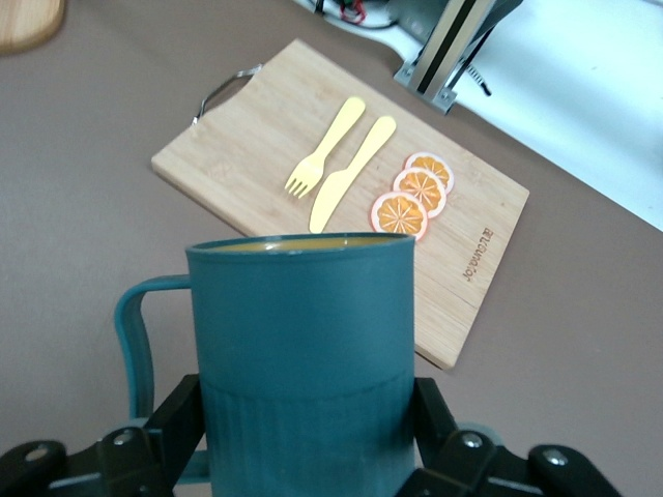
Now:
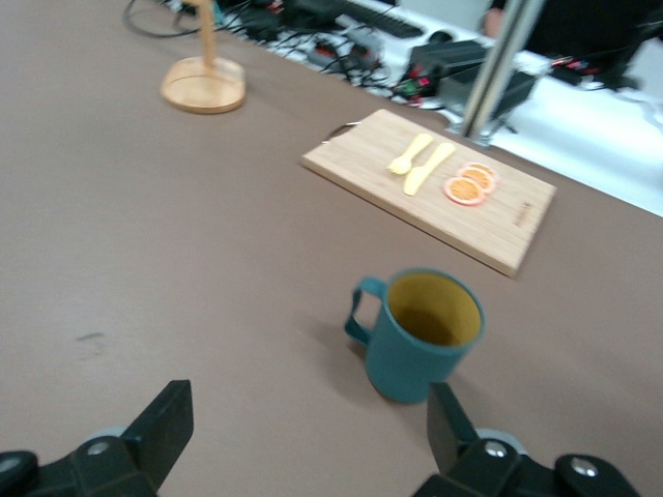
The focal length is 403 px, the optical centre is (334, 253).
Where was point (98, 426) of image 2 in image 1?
out of view
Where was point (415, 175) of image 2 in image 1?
[331, 189]
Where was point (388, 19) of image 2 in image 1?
out of view
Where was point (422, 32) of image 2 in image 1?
out of view
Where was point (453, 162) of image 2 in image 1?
[392, 151]
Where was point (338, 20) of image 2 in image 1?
out of view
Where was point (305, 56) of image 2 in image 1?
out of view
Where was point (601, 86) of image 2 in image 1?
out of view
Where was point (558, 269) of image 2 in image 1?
[512, 343]
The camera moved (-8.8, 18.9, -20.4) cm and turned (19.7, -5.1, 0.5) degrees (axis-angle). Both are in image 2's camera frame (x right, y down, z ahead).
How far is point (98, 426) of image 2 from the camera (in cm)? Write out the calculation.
Same point in image 1: out of view, so can't triangulate
Estimated depth: about 30.9 cm
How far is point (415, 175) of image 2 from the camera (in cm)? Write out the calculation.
Same point in image 1: (331, 189)
Lens distortion: small
Without the rotation = (331, 189) rotated by (-19.7, 5.1, -0.5) degrees = (367, 329)
Disparity in y = 329 - 175 = 154 px
Pixels from centre = 329 - 253 = 76 px
Depth = (focal length * move down - pixels from centre * move ahead) / disparity = (403 * 18.9 - 76 * (-20.4)) / 154 = (7616.7 - (-1550.4)) / 154 = 9167.1 / 154 = 59.5 cm
